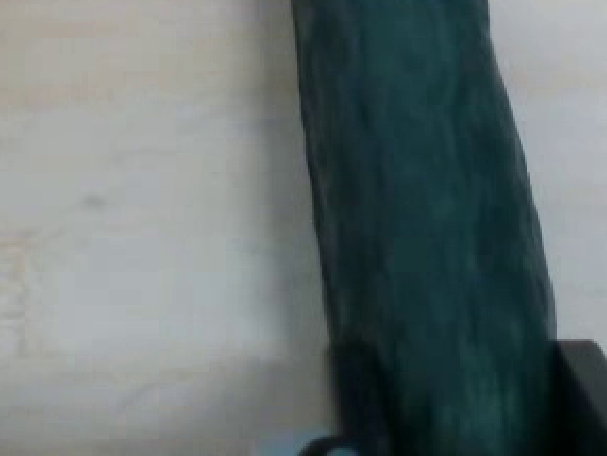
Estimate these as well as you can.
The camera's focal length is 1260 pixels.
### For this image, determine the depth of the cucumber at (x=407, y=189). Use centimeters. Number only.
19.3

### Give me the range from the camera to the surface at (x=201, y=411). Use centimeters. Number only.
22.8

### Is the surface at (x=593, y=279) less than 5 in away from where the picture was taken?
No.

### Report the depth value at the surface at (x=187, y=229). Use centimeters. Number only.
23.9

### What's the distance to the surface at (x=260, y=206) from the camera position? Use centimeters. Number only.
24.2

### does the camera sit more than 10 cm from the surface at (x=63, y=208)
Yes.

